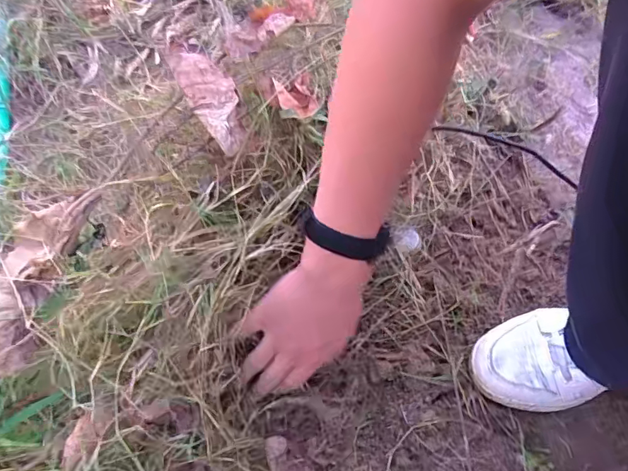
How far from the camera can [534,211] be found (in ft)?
2.113

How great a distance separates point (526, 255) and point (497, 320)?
0.369ft

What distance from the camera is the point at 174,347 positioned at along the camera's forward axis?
0.424 meters

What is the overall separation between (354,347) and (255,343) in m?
0.119

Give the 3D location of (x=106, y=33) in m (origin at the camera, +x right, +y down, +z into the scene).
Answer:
(-0.397, -0.388, 0.928)

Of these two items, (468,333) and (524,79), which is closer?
(468,333)

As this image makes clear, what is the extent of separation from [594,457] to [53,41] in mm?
1044

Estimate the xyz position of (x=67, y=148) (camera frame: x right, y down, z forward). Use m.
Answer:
(-0.379, -0.133, 0.739)

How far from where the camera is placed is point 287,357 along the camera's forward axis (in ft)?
1.538

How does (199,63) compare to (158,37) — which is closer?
(199,63)

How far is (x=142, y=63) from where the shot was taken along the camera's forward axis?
0.856m

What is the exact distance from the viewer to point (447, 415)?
19.42 inches

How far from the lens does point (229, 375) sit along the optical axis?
17.09 inches

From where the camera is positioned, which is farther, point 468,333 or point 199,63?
point 468,333

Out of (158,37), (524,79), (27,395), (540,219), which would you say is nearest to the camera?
(27,395)

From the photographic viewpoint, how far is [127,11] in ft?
3.049

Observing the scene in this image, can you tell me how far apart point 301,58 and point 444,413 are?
1.390 ft

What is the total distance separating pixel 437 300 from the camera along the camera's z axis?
57.6 cm

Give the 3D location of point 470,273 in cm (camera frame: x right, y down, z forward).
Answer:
(20.2, 5.0, 58.5)

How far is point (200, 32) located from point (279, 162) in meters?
0.564

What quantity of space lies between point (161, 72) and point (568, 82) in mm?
722

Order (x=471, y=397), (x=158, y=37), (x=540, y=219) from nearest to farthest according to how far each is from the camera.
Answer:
(x=471, y=397) < (x=540, y=219) < (x=158, y=37)

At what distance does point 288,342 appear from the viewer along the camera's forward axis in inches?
17.97
